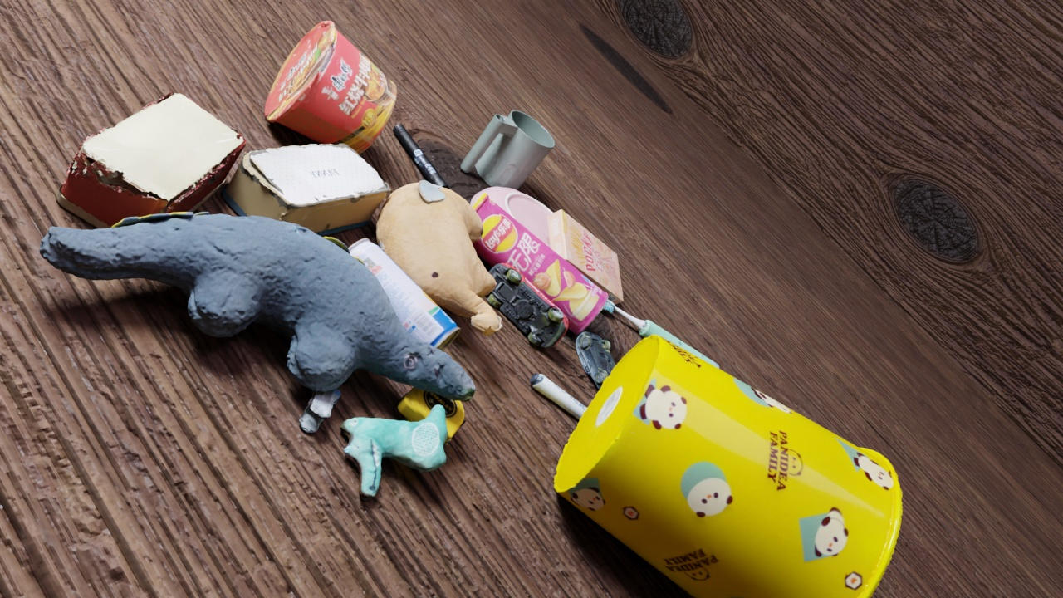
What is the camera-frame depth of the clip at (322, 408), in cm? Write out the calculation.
Opposite edges: (333, 390), (308, 433)
Real size across the line of sight: about 4.1 cm
Apparent size = sqrt((333 - 308)^2 + (433 - 390)^2) = 50 px
Focal length: about 760 px
Distance = focal length * real size / apparent size = 760 * 4.1 / 50 = 62.3 cm
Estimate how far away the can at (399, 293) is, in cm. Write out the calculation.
Opposite edges: (349, 246), (448, 344)
Real size across the line of sight: about 14.1 cm
Apparent size = sqrt((448 - 349)^2 + (344 - 246)^2) = 139 px
Distance = focal length * real size / apparent size = 760 * 14.1 / 139 = 77.1 cm
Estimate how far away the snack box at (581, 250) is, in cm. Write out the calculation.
Opposite edges: (547, 219), (621, 283)
Real size across the line of sight: about 14.0 cm
Apparent size = sqrt((621 - 547)^2 + (283 - 219)^2) = 98 px
Distance = focal length * real size / apparent size = 760 * 14.0 / 98 = 108.6 cm
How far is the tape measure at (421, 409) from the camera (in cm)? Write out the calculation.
Opposite edges: (405, 395), (460, 426)
Real size across the line of sight: about 5.9 cm
Apparent size = sqrt((460 - 405)^2 + (426 - 395)^2) = 63 px
Distance = focal length * real size / apparent size = 760 * 5.9 / 63 = 71.2 cm
